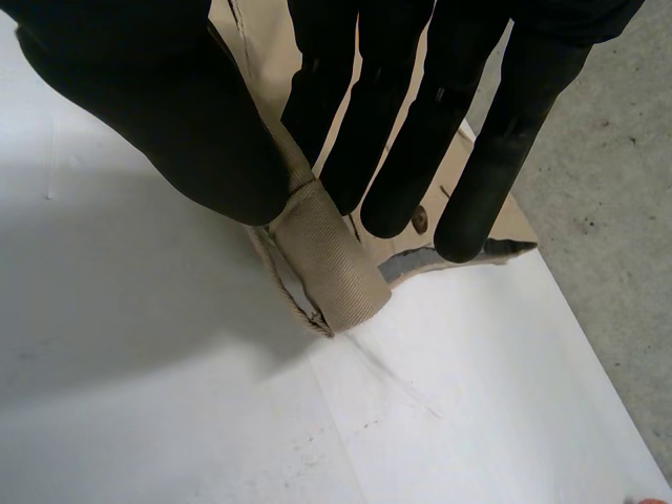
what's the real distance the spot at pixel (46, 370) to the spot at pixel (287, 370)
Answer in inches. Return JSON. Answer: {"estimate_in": 3.1}
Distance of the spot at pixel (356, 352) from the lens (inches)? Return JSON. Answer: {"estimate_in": 7.5}
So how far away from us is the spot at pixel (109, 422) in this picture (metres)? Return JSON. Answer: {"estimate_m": 0.106}
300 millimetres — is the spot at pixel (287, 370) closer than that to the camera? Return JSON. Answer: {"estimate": true}
